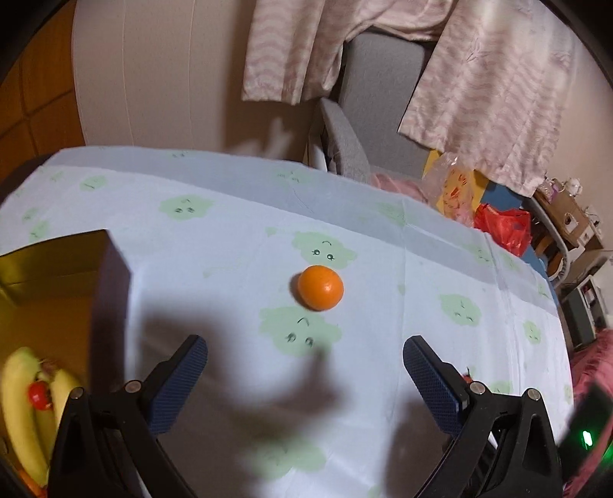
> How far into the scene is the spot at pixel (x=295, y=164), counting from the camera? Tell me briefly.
345 mm, roughly.
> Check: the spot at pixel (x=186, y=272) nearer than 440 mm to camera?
yep
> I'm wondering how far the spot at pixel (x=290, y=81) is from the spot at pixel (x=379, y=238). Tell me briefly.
Somewhere around 755 mm.
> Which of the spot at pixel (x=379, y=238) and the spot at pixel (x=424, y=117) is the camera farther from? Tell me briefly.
The spot at pixel (x=424, y=117) lies farther out.
